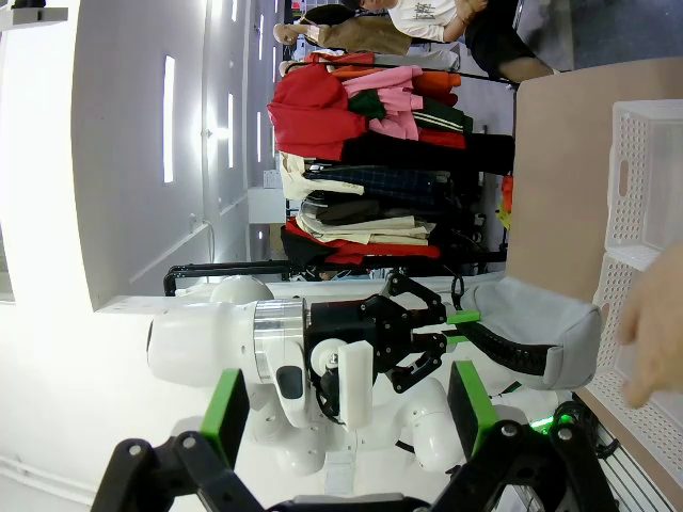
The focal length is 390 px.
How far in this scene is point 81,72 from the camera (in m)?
1.54

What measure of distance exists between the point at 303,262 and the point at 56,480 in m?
2.73

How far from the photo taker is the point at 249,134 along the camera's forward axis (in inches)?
219.22

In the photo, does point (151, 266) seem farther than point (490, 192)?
No

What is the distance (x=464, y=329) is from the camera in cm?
38.7

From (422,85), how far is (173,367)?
1.70 meters

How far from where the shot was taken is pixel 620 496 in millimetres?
553

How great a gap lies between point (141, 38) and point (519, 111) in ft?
8.33

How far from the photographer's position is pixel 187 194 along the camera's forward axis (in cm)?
334.6

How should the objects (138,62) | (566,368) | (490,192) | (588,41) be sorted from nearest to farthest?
(566,368) < (588,41) < (138,62) < (490,192)

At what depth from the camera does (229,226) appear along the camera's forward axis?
468.3 cm

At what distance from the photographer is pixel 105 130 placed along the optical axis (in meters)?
1.87

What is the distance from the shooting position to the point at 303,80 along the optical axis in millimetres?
1629

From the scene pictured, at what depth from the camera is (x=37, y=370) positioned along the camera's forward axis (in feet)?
6.14

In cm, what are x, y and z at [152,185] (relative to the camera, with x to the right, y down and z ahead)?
(-140.8, -57.1, 258.8)

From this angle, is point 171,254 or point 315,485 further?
point 171,254

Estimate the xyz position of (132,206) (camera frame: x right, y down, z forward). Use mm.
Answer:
(-1395, -373, 2299)

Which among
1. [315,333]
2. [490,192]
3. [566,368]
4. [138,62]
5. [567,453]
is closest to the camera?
[567,453]

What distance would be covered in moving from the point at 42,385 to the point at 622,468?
2.91 meters

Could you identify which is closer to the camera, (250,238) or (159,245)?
(159,245)

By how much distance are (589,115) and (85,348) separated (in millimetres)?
2426

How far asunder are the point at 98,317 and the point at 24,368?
2.899 ft

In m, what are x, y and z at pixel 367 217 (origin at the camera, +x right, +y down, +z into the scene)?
(0.119, -0.221, 1.875)
